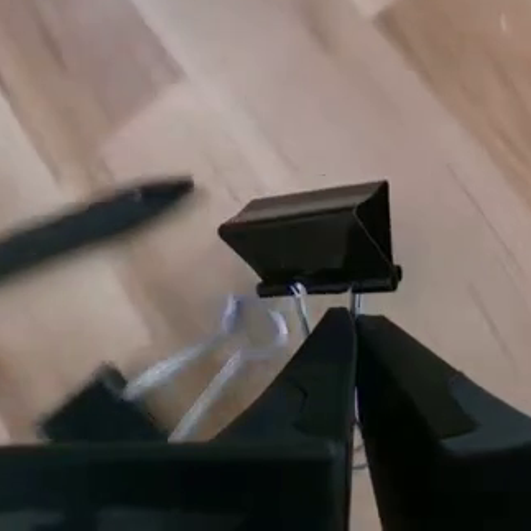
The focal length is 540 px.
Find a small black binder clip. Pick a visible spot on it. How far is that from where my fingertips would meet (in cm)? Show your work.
Where the fingertips would meet: at (360, 328), depth ≈ 10.9 cm
Small black binder clip: at (308, 237), depth ≈ 10.1 cm
Ahead = object depth - fingertip depth = 10.1 - 10.9 = -0.8 cm
Right of the fingertips ≈ -1.1 cm
Down from the fingertips ≈ -1.9 cm
Distance = √(ahead² + right² + down²) = √((-0.8)² + (-1.1)² + (-1.9)²) = 2.3 cm
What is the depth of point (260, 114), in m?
0.13
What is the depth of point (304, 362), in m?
0.08
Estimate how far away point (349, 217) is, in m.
0.10
